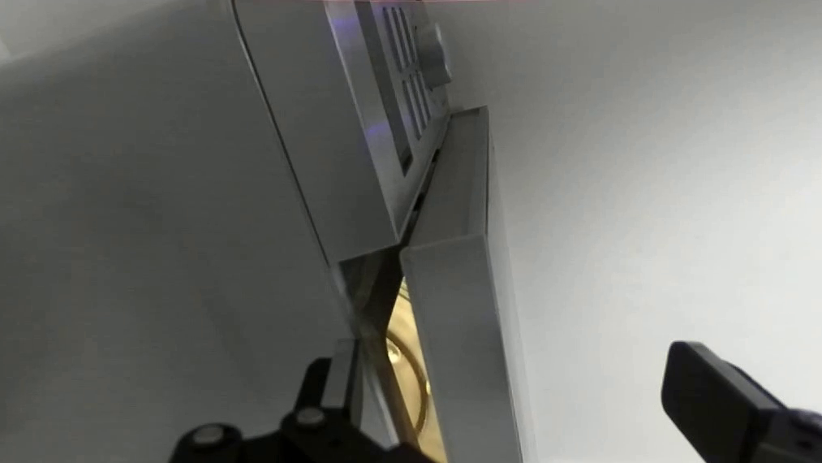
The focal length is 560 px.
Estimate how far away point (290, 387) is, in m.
0.19
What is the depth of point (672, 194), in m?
0.39
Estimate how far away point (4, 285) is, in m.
0.19
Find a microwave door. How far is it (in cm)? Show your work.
Position in the image: (462, 349)
Edges: (412, 306), (497, 297)
Size in the image = sqrt((497 - 412)^2 + (306 - 297)^2) = 85 px
Real size ≈ 2.6 cm
Distance from the camera = focal length * real size / size in the image = 560 * 2.6 / 85 = 17.1 cm
